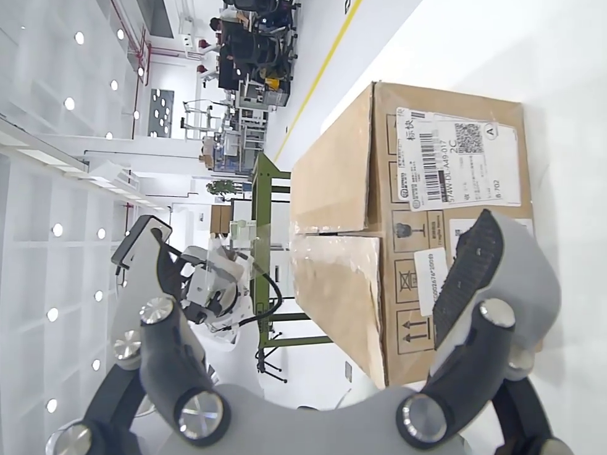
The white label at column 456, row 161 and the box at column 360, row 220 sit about 10 cm from each other.
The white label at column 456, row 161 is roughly 8 cm across.
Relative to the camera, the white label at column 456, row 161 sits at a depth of 24 cm.
